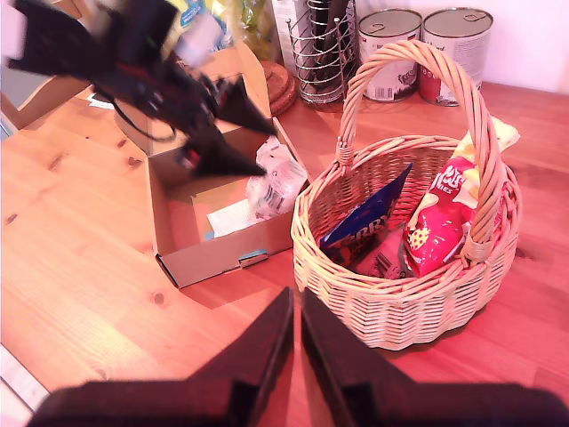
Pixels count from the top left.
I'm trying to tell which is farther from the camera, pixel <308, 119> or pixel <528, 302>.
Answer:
Pixel <308, 119>
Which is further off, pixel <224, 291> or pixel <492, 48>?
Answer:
Pixel <492, 48>
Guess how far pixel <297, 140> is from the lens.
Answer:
0.659 meters
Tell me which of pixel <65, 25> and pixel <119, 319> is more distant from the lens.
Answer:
Pixel <119, 319>
